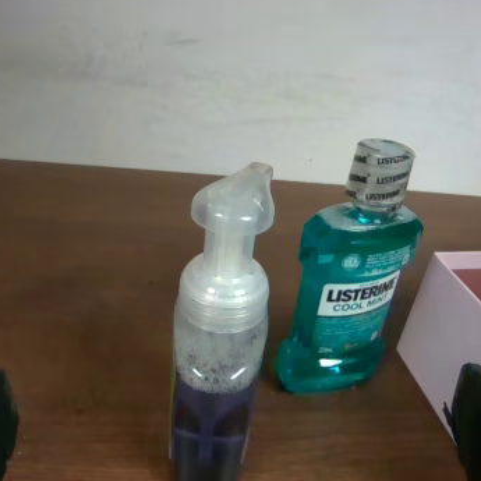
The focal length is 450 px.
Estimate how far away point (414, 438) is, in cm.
29.0
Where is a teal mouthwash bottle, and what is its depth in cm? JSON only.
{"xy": [363, 232], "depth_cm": 24.6}
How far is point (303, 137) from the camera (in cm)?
60.4
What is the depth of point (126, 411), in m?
0.287
